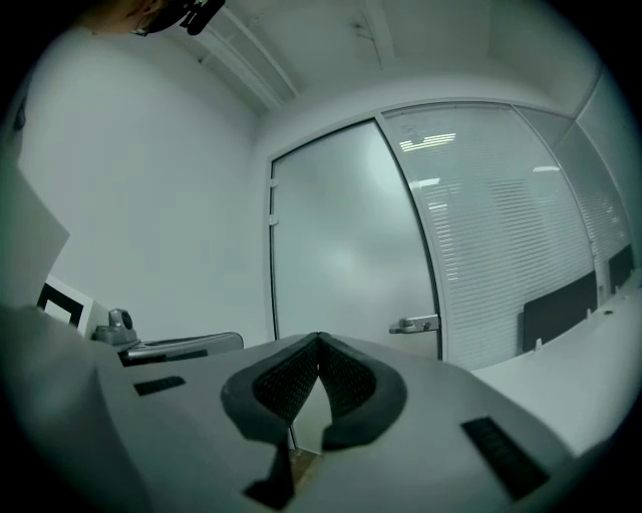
Give the range difference of the surface at [202, 254] relative to the surface at [227, 340].
=> 66 cm
Give the range difference of the surface at [348, 245] relative to the surface at [404, 334].
=> 19 cm
Give the range difference of the surface at [228, 270] relative to the surface at [444, 174].
=> 32 cm
I want to know how far the surface at [227, 175] is from the camera.
=> 103 cm
What's the as-the-crow-flies distance from the surface at [202, 254] to the surface at [228, 270]?
=> 20 cm
